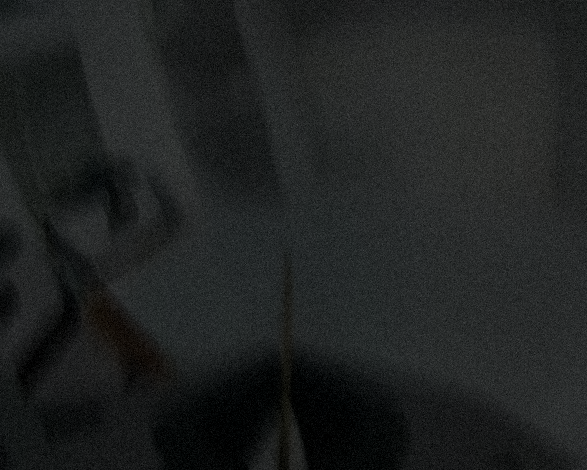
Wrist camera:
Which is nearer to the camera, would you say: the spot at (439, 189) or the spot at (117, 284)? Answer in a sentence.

The spot at (117, 284) is in front.

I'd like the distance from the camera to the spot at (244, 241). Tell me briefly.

Approximately 37.0 cm.

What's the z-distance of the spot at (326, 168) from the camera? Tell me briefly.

About 59.4 cm from the camera.

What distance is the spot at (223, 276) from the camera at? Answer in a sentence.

It's 28.2 cm away.

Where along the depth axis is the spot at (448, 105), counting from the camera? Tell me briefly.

About 38.2 cm from the camera.

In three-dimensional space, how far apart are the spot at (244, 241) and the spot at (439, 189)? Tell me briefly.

Best guess: 44.2 cm.

